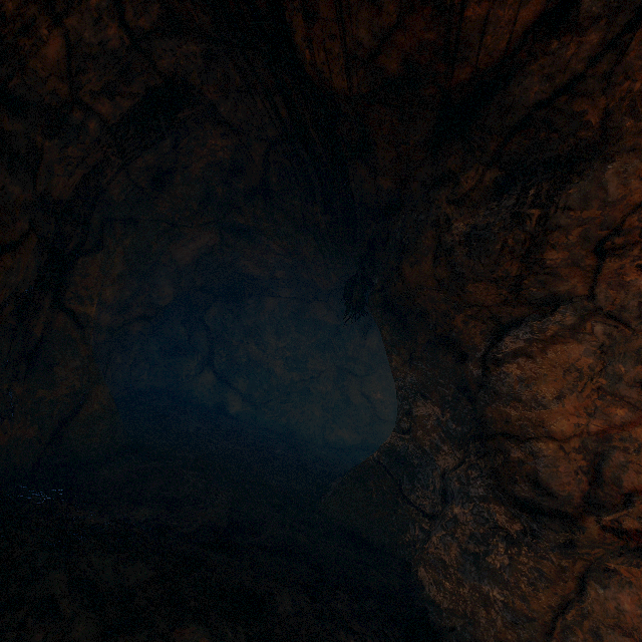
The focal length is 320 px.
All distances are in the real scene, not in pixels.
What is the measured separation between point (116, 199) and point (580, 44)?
535 centimetres

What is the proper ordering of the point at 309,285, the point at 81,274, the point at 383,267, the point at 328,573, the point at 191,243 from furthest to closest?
the point at 309,285 → the point at 191,243 → the point at 383,267 → the point at 81,274 → the point at 328,573

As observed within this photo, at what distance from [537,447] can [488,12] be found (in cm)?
342

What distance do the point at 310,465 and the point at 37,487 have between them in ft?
15.9

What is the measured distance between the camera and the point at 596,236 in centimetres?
270

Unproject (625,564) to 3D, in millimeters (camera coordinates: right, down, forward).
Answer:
(2321, 1855, 2447)

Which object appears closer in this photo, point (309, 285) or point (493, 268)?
point (493, 268)

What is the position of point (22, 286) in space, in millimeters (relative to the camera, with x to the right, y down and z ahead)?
(-2998, -348, 3225)

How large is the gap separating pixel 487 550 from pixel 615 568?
0.95 meters

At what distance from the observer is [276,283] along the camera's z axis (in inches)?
374

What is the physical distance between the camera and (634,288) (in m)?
2.74

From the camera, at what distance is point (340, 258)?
778 centimetres

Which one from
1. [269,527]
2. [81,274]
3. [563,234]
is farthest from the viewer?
[81,274]

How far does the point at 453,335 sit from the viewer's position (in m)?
4.04

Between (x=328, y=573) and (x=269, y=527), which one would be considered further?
(x=269, y=527)

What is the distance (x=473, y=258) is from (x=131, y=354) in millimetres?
8067

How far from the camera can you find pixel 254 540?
136 inches

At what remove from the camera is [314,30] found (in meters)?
2.60

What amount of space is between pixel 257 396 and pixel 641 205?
31.2ft

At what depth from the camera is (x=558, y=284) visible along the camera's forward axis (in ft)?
9.77

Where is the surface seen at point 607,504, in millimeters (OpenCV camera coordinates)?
(2398, 1533, 2688)

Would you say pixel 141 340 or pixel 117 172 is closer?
pixel 117 172

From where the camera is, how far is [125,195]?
4.76 m
